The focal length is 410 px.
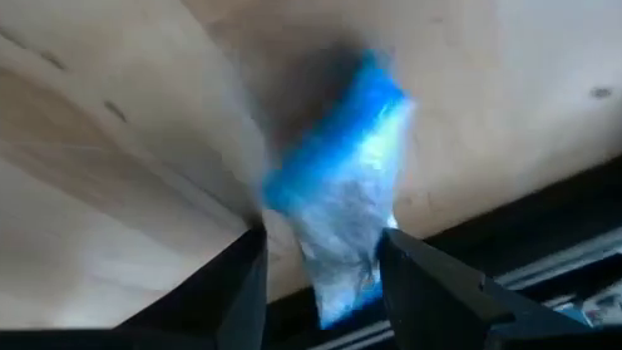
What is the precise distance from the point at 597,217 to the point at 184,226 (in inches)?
4.67

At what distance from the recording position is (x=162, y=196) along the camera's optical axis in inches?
3.48

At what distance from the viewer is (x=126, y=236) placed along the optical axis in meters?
0.097

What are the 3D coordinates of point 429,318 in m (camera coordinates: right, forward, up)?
(0.022, 0.077, -0.027)

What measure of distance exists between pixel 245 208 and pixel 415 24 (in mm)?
56

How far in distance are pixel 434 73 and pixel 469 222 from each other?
0.071 metres

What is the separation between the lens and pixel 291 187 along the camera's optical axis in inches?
3.33

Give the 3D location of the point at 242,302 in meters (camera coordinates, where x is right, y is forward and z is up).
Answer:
(-0.012, 0.072, -0.023)

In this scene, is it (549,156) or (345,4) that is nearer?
(345,4)

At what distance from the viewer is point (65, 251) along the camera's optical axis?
95 mm

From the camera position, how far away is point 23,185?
0.247 feet

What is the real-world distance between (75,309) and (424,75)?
0.118 metres

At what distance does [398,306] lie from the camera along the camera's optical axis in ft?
0.303

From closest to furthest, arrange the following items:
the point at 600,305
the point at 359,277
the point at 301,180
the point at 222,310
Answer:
the point at 222,310 < the point at 301,180 < the point at 359,277 < the point at 600,305

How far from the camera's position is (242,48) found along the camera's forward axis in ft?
0.213

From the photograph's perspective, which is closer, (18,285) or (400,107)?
(400,107)

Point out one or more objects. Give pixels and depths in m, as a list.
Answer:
- wooden table [30, 137]: 0.067 m

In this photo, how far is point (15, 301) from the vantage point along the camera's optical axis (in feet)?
0.353
